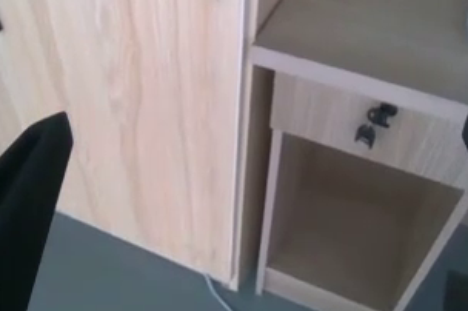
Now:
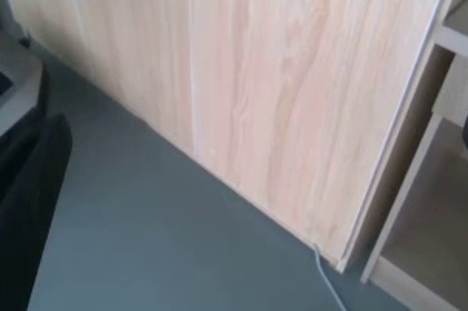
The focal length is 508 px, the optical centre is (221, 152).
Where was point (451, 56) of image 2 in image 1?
[271, 73]
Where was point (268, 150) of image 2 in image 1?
[127, 191]
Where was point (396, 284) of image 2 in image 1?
[290, 289]
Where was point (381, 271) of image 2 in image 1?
[272, 281]
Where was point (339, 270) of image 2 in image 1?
[233, 288]
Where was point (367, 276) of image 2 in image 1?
[261, 288]
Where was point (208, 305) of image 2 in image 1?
out of view
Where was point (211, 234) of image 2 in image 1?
[94, 288]
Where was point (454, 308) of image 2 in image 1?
[346, 299]
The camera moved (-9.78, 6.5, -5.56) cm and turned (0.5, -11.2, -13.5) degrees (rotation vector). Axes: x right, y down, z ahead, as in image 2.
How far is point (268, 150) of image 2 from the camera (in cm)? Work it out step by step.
In image 1: (127, 191)
Lens distortion: small
Corrected for the turn = (127, 191) rotated by (-0.5, 11.2, 13.5) degrees = (220, 184)
Parallax in x = 220 - 268 = -48 px
Pixels from centre = 220 - 221 = -1 px
Depth = (focal length · move right - pixels from centre · move ahead) / parallax = (508 · (-9.78) - (-1) · (-5.56)) / (-48) = (-4968.24 - 5.56) / (-48) = -4973.8 / (-48) = 103.6 cm
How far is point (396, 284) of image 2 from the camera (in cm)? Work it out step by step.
In image 1: (290, 289)
Lens distortion: small
Corrected for the turn = (290, 289) rotated by (-0.5, 11.2, 13.5) degrees = (358, 324)
Parallax in y = 324 - 284 = 40 px
Pixels from centre = 324 - 152 = 172 px
Depth = (focal length · move down - pixels from centre · move ahead) / parallax = (508 · 6.5 - 172 · (-5.56)) / 40 = (3302 - (-956.32)) / 40 = 4258.32 / 40 = 106.5 cm
